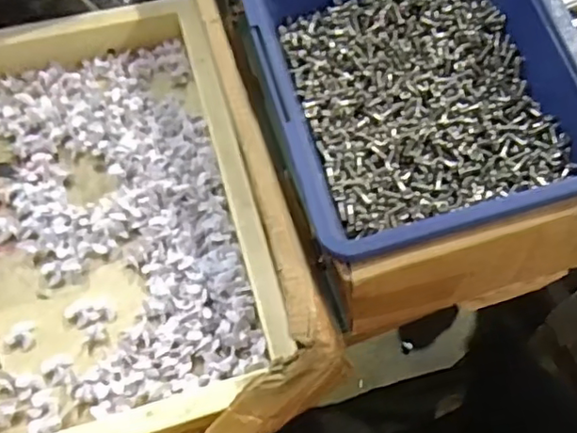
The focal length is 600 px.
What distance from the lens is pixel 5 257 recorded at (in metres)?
0.27

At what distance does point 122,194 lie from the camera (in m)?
0.27

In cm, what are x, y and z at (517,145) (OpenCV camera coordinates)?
(9.6, -3.0, 23.8)

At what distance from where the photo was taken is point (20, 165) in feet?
0.93

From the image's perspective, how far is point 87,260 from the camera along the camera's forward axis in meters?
0.26

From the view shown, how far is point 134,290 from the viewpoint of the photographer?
10.00 inches

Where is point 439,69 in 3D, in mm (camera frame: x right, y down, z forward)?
(70, -66, 265)

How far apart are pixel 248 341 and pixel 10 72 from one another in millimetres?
173

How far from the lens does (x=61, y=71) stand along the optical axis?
30.6 cm

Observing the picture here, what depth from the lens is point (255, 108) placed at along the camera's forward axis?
0.786 feet

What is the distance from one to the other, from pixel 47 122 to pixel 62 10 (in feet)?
0.17

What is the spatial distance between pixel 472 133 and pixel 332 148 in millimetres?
61

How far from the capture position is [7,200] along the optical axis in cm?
27.6

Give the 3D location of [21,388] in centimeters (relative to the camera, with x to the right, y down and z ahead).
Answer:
(-9.5, 6.4, 23.6)

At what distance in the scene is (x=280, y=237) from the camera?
8.17 inches

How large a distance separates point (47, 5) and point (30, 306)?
136mm
